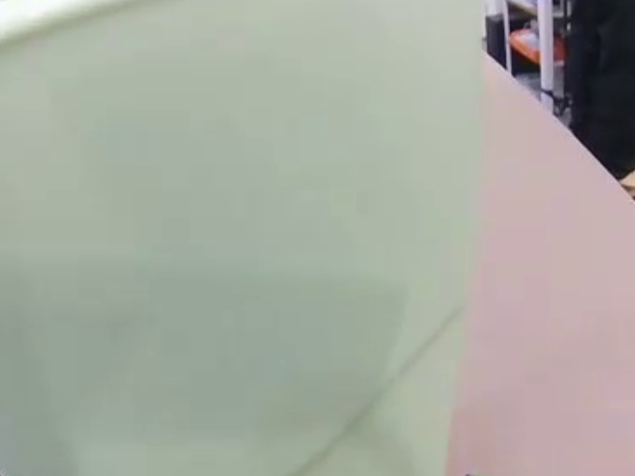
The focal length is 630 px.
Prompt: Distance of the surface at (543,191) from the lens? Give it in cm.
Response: Its depth is about 32.9 centimeters.

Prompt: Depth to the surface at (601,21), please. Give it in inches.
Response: Roughly 68.4 inches.

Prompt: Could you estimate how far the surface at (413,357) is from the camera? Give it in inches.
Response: It's roughly 2.8 inches from the lens.

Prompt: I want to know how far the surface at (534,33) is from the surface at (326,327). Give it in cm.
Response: I'd say 296.5 centimeters.

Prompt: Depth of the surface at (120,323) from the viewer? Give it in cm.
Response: That's 6.0 centimeters.

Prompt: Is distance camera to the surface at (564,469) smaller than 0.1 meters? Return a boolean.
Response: false

